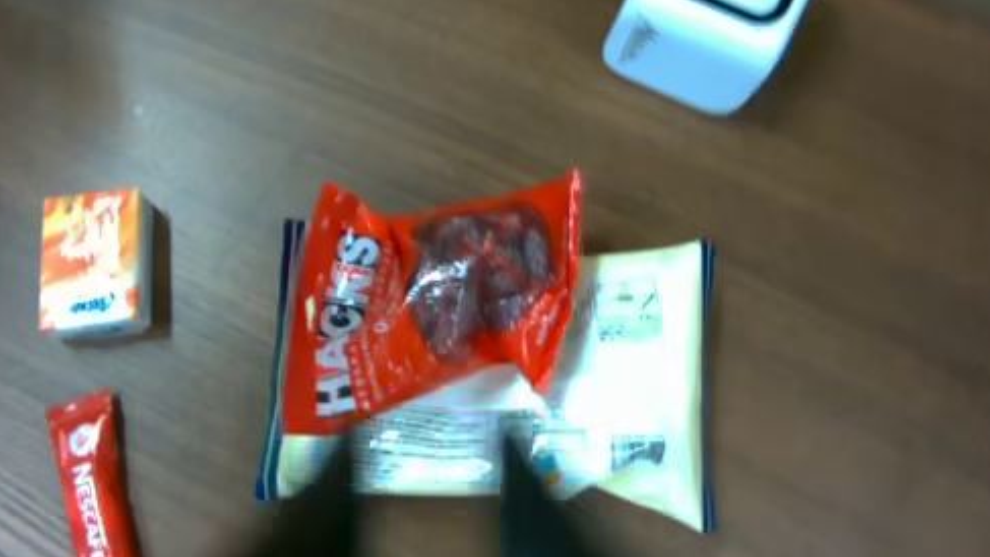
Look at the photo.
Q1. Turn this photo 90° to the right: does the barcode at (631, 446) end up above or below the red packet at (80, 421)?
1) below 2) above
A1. 1

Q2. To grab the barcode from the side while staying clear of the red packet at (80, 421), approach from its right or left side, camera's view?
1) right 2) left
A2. 1

